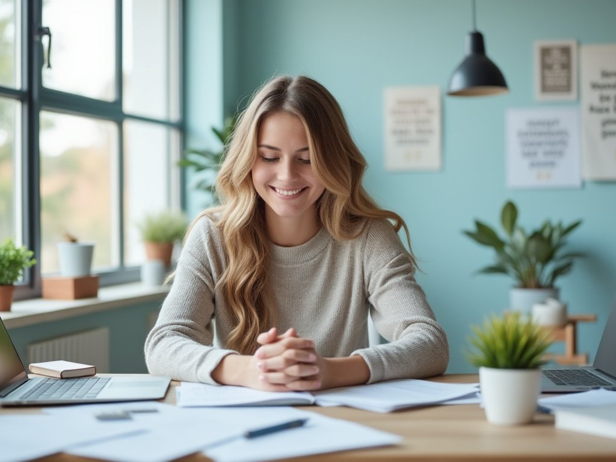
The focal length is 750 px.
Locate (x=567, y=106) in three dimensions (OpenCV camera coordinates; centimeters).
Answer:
(150, -72, 438)

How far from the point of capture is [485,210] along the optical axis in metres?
4.42

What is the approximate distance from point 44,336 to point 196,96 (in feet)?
6.78

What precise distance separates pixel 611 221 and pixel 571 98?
74 cm

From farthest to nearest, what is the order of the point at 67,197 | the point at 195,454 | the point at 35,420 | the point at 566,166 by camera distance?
the point at 566,166
the point at 67,197
the point at 35,420
the point at 195,454

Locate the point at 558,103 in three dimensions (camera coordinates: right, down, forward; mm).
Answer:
(1450, -737, 4384)

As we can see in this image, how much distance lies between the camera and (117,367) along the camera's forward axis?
343 cm

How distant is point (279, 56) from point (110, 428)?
3.75m

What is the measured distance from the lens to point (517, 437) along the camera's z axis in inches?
43.2

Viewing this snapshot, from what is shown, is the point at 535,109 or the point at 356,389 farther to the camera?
the point at 535,109

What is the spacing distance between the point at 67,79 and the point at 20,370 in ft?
7.19

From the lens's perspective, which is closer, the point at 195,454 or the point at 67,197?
the point at 195,454

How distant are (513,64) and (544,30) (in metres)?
0.26

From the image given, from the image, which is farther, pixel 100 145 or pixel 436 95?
pixel 436 95

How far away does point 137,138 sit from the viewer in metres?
4.12

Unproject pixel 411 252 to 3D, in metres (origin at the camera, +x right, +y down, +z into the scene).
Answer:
(0.28, 0.06, 2.04)

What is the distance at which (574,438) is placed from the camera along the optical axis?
1082 mm

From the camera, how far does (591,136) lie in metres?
4.34

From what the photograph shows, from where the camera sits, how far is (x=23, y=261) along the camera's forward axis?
8.75 feet

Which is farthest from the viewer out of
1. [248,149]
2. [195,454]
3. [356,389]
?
[248,149]

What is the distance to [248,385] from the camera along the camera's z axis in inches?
55.8

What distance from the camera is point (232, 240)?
1.94m

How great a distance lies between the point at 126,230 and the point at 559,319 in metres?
2.31
